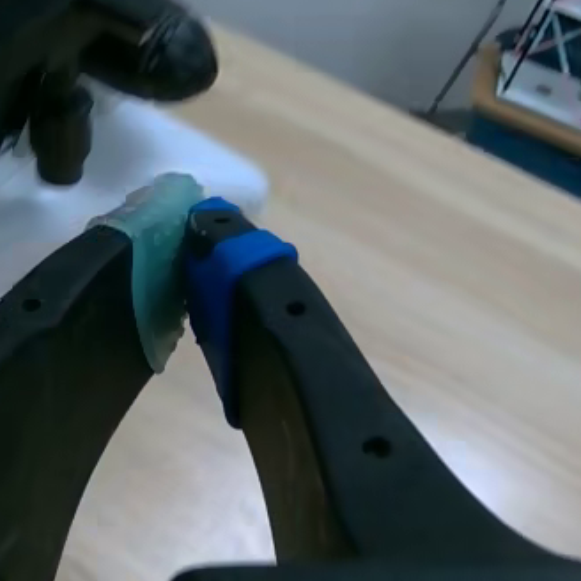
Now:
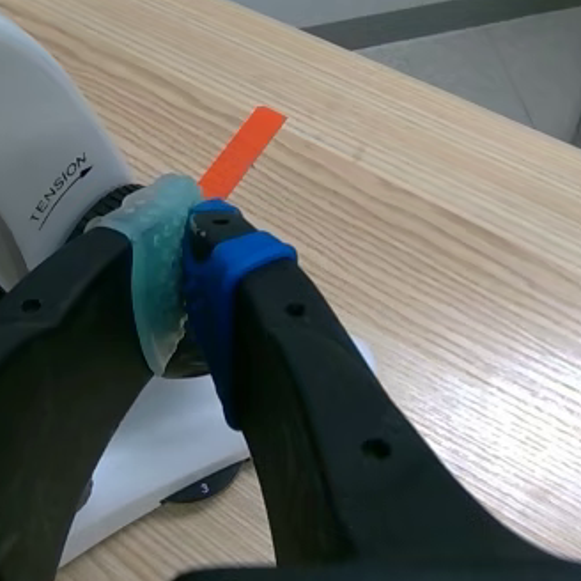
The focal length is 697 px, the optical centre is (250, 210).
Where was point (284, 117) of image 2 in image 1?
hidden
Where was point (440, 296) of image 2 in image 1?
[304, 181]
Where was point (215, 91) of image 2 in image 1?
hidden
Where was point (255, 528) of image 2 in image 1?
hidden
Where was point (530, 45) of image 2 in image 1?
hidden
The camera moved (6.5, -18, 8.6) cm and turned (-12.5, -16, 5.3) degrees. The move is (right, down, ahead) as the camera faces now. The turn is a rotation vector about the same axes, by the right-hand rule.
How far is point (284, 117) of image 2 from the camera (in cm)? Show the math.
Same point in image 1: hidden, so can't triangulate
Depth ≈ 43.0 cm
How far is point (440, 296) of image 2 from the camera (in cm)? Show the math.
Same point in image 1: (304, 181)
Lens distortion: small
Corrected for the turn = (304, 181) rotated by (12.5, 16, -5.3) degrees = (505, 2)
Disparity in y = 2 - 296 = -294 px
Pixels from centre = 2 - 210 = -208 px
Depth = (focal length × move down - pixels from centre × move ahead) / disparity = (697 × (-18) - (-208) × 8.6) / (-294) = (-12546 - (-1788.8)) / (-294) = -10757.2 / (-294) = 36.6 cm
